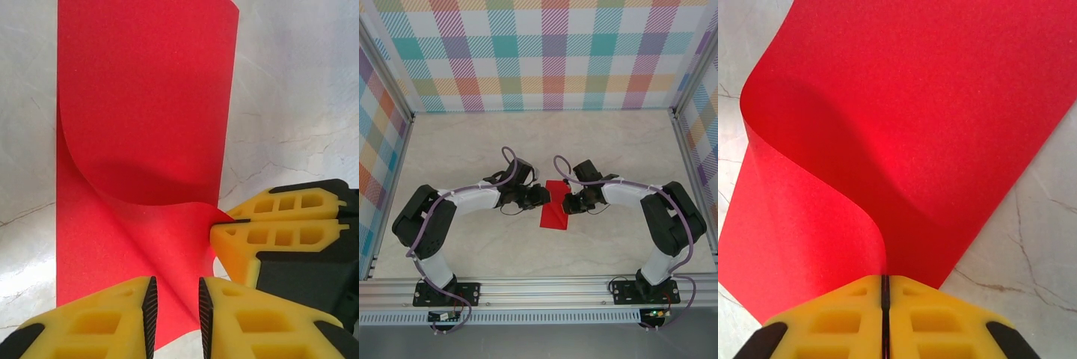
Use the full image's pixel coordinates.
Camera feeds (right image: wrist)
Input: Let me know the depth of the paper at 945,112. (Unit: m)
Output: 0.087 m.
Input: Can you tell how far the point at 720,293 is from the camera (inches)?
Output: 5.7 in.
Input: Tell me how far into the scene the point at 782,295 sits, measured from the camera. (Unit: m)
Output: 0.126 m.
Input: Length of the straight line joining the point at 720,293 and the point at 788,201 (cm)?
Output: 7.6 cm.
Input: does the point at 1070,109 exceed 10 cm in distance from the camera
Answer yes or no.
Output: No.
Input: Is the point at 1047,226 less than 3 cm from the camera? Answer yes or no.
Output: No.
